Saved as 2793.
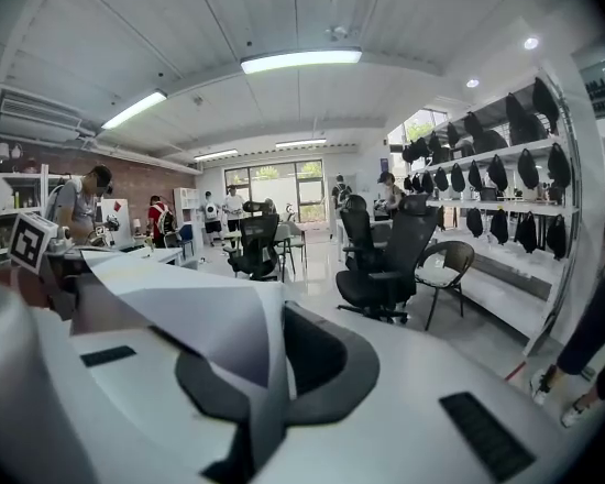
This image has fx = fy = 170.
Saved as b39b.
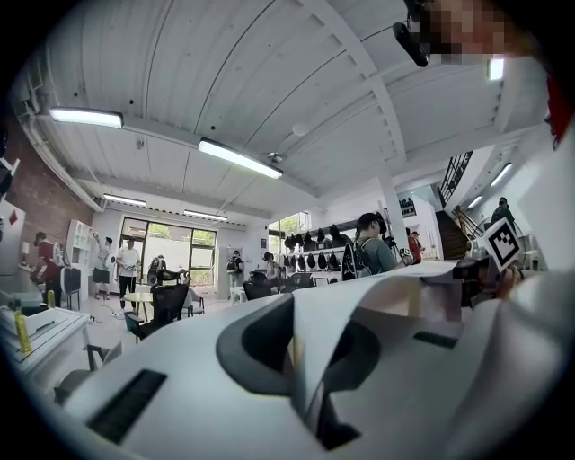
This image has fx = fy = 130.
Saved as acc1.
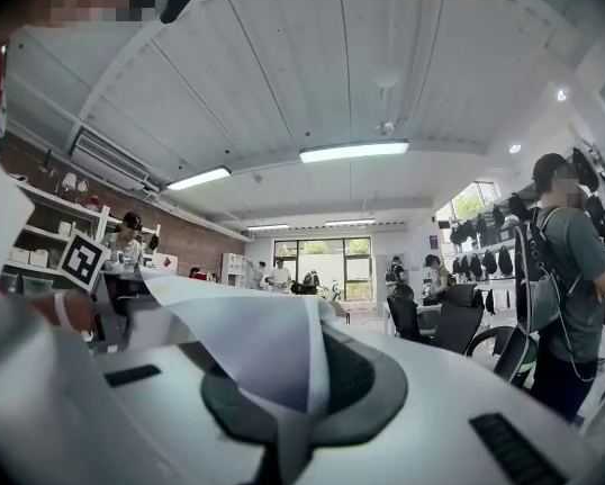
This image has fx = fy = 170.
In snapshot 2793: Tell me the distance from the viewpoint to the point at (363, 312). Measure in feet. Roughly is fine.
Estimated at 5 ft.
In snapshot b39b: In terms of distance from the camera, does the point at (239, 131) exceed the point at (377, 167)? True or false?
false
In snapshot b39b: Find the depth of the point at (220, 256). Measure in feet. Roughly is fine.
Its depth is about 13 ft.
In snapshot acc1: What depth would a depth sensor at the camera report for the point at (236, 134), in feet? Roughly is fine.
6 ft or so.
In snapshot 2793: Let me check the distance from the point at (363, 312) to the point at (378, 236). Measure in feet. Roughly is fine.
About 4 ft.
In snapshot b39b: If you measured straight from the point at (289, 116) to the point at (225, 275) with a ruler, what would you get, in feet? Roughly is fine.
About 15 ft, straight-line.
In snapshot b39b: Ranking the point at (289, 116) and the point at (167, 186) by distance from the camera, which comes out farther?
I think the point at (167, 186).
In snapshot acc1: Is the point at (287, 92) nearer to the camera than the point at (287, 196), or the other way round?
The point at (287, 92) is closer to the camera.
